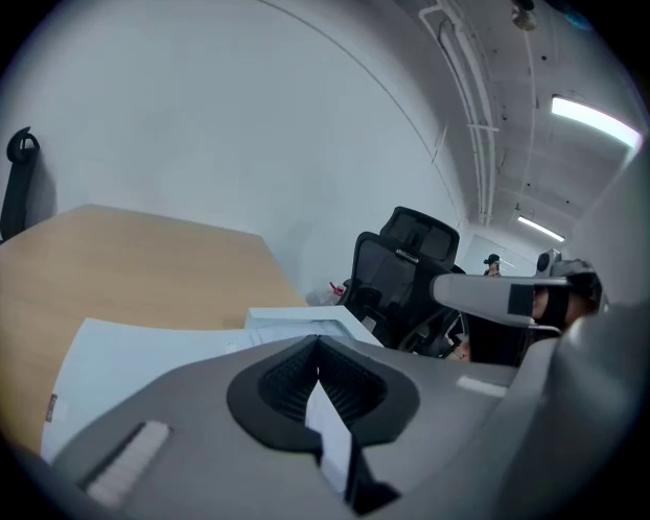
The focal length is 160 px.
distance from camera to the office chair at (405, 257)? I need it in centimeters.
About 58.2 cm
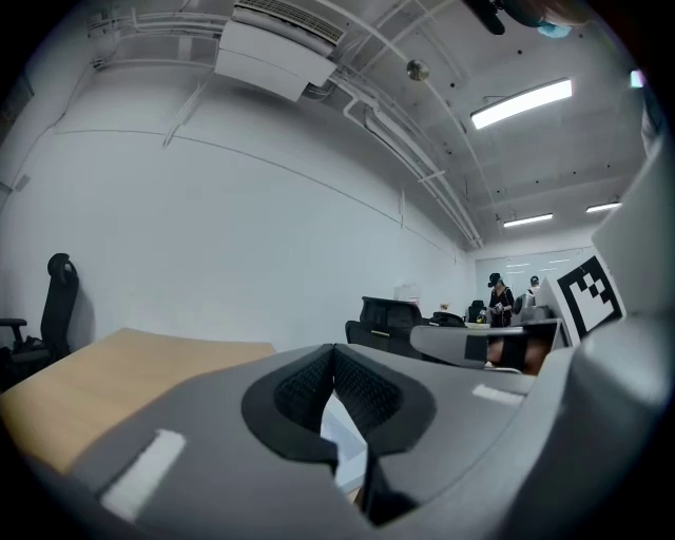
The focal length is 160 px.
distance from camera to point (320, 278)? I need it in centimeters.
About 128.9 cm
